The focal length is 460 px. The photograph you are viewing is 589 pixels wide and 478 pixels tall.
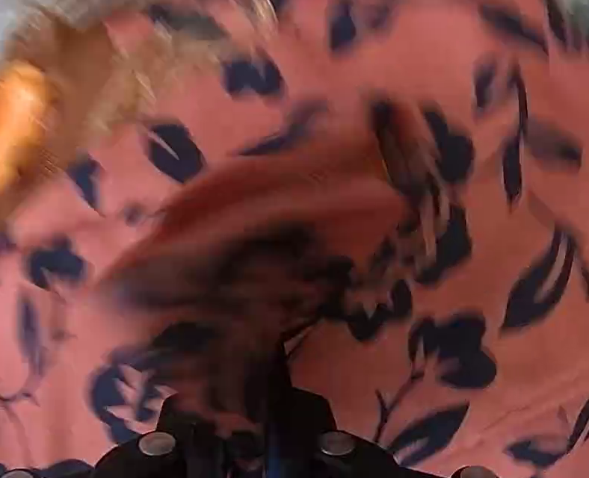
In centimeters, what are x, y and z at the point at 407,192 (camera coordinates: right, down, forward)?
(3.6, -1.5, 14.2)

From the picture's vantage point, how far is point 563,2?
15.2cm

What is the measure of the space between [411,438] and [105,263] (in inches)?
4.45

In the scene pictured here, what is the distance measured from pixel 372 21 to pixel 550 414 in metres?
0.142

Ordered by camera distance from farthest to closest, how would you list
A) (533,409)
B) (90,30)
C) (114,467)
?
(90,30) > (533,409) > (114,467)

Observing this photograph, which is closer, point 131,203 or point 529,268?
point 529,268

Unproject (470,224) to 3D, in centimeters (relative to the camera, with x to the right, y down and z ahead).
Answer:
(5.4, -0.4, 13.4)

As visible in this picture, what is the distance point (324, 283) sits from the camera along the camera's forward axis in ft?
0.467

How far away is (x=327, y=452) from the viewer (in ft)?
0.261

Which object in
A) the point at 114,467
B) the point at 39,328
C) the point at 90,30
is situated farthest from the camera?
the point at 90,30

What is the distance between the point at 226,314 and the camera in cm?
14.1

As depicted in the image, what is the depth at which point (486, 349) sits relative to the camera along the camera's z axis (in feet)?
0.406

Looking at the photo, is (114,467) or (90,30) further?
(90,30)

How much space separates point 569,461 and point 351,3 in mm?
172

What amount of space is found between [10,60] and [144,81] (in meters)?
0.091

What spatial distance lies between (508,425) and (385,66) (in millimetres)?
122

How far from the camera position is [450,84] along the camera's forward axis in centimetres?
14.0

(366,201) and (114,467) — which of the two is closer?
(114,467)

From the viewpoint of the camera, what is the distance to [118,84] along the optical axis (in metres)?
0.172

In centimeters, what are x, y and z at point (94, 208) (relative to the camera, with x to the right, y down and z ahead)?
(-7.0, -1.1, 15.1)

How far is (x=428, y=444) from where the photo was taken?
0.394ft

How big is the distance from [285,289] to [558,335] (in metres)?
0.087

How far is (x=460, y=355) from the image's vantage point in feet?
0.412
